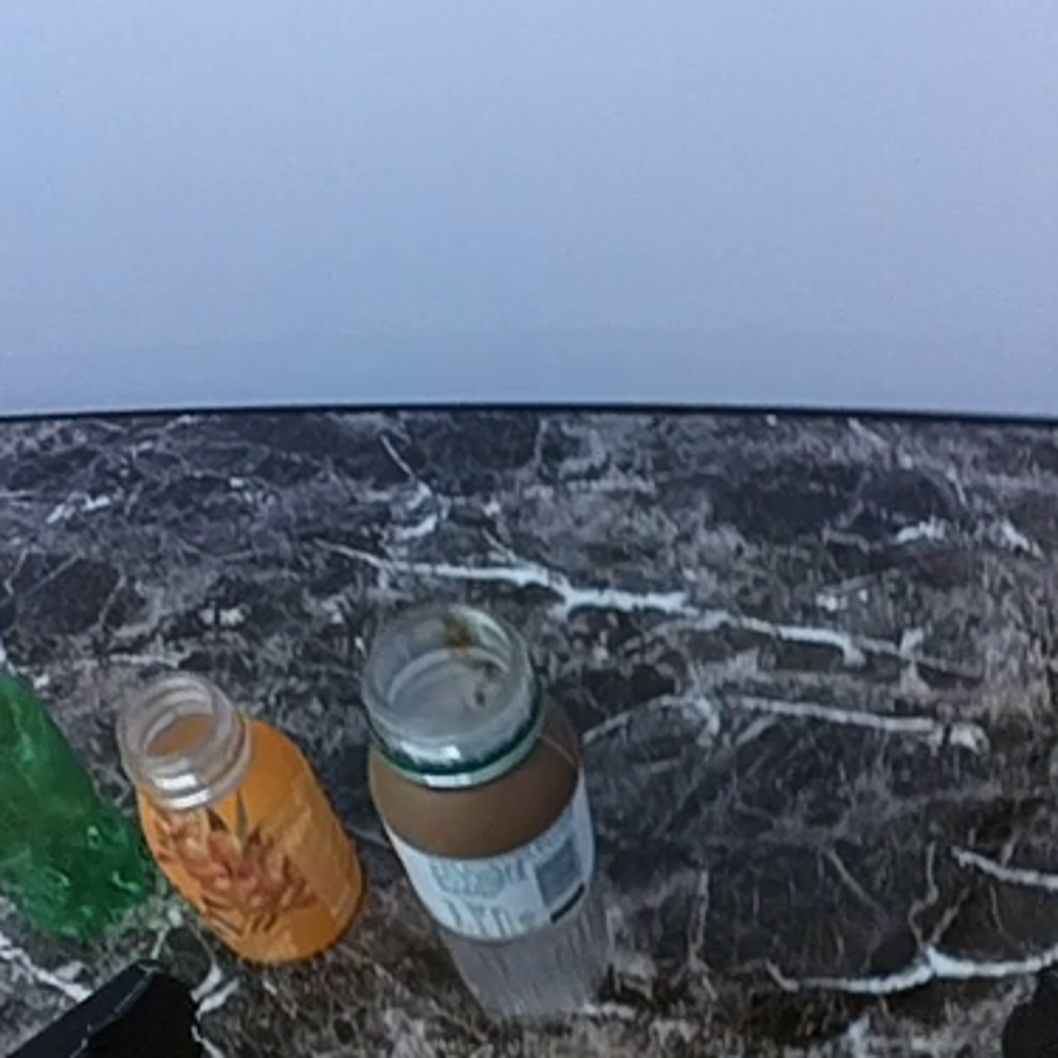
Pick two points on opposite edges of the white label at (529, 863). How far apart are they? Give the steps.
Real size ≈ 4.6 cm
Edges: (417, 891), (592, 848)
Apparent size = sqrt((592 - 417)^2 + (891 - 848)^2) = 180 px
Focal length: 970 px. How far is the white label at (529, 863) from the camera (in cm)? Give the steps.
Distance from the camera = focal length * real size / apparent size = 970 * 4.6 / 180 = 24.8 cm
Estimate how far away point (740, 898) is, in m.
0.335
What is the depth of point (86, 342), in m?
0.602
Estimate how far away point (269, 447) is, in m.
0.560
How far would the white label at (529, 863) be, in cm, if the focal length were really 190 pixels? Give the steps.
Distance from the camera = focal length * real size / apparent size = 190 * 4.6 / 180 = 4.9 cm
